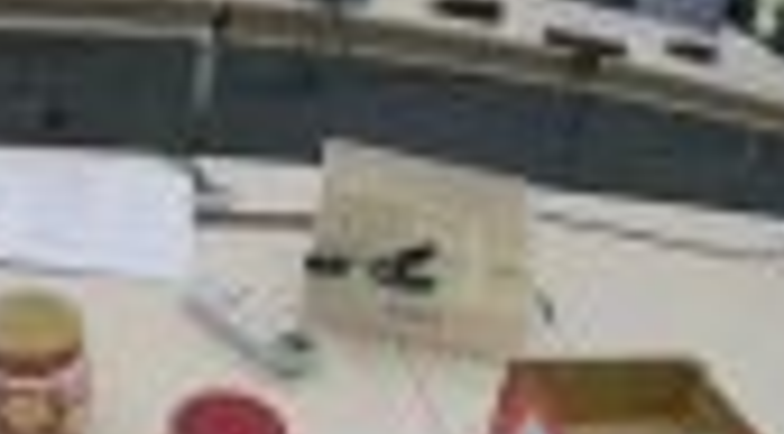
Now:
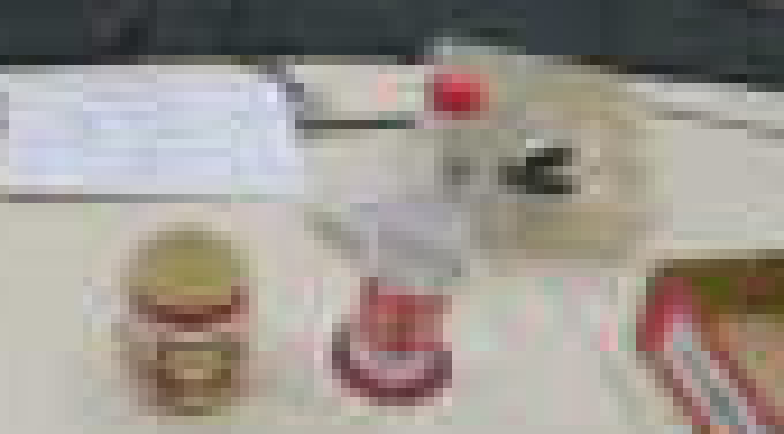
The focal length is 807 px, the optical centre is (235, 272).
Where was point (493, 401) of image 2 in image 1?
out of view
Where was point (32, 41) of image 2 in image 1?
out of view
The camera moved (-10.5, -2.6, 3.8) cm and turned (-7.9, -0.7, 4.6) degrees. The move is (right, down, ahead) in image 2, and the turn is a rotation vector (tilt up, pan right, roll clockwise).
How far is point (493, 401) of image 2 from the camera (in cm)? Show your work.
Match in image 1: out of view, so can't triangulate
Estimated depth ≈ 55.4 cm
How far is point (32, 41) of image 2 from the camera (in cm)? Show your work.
Match in image 1: out of view, so can't triangulate
Estimated depth ≈ 126.0 cm
